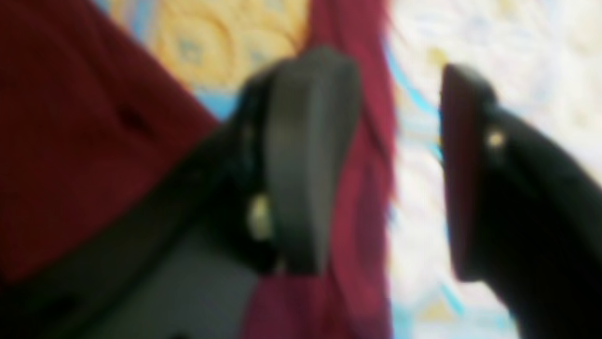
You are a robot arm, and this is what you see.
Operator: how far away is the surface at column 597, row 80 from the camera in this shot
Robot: About 228 millimeters
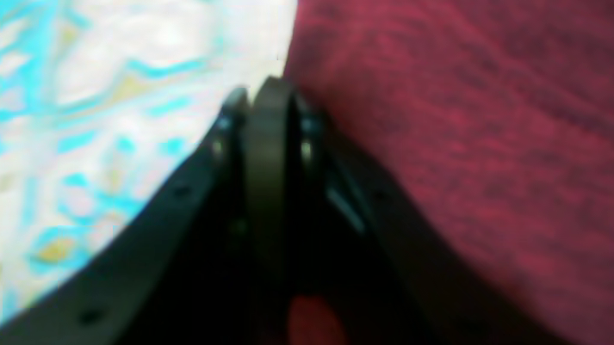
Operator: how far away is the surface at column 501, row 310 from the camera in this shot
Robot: About 62 millimeters
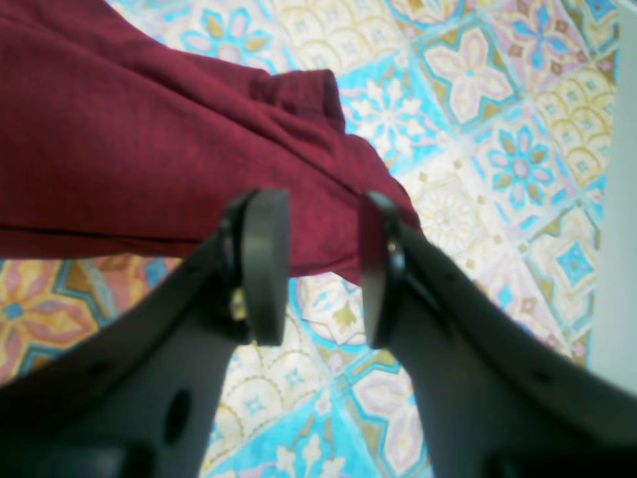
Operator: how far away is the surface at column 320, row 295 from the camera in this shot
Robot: About 244 millimeters
